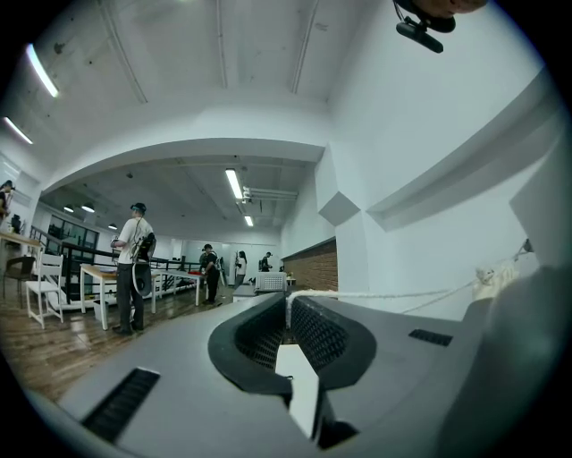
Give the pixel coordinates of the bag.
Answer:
(492,277)

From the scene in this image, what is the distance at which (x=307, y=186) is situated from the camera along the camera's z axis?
2647mm

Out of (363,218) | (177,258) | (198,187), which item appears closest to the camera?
(363,218)

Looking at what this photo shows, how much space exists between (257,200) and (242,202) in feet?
1.567

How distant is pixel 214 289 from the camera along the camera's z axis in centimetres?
365.5

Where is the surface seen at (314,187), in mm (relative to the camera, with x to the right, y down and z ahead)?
(492, -682, 2277)

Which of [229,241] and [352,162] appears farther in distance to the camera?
[229,241]

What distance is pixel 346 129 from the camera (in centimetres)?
109.9

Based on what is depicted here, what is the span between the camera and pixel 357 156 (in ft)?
3.187

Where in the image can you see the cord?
(384, 295)

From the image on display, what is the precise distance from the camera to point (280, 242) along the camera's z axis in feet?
18.793

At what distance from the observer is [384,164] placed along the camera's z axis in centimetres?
67.9

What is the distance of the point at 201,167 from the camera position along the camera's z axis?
329.6 cm

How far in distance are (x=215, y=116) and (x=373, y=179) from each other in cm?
163.7

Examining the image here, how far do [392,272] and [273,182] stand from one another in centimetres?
365.6

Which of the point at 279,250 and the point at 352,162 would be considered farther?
the point at 279,250

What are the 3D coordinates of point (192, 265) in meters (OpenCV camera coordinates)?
(-4.076, 1.691, 5.161)

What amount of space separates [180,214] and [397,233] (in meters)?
7.243

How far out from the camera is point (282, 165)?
9.507 ft
